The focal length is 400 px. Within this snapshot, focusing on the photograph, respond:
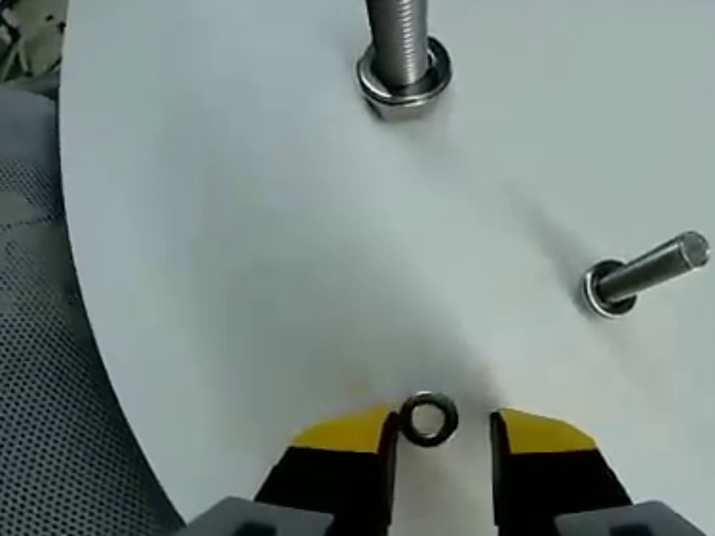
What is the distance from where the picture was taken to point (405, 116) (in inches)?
5.82

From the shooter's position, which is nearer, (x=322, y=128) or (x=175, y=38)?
(x=322, y=128)

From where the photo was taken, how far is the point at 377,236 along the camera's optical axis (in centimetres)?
14.2

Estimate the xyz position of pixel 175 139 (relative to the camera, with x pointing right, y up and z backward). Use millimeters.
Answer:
(-89, 58, -171)

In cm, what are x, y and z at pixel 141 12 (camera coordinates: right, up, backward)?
(-16.3, 17.1, -21.2)

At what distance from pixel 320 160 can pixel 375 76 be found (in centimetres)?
3.9

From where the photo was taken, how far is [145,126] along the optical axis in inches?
7.02

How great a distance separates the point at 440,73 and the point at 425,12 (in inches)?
1.21

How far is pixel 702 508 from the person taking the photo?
0.093 metres

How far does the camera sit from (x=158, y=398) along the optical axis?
0.474 feet

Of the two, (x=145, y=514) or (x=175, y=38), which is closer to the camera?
(x=145, y=514)

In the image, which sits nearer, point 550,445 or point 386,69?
point 550,445

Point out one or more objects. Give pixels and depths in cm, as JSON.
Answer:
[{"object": "table", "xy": [229, 259], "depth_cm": 15.1}, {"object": "small stud", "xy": [649, 272], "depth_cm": 8.2}, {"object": "larger stud", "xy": [402, 29], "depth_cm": 11.1}, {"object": "washer", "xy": [428, 421], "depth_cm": 12.5}]

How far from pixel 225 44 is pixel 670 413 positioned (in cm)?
26.3

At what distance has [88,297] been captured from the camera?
0.162 metres

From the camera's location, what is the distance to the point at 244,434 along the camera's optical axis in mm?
135

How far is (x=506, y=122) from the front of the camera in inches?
5.62

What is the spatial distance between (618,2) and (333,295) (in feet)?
0.694
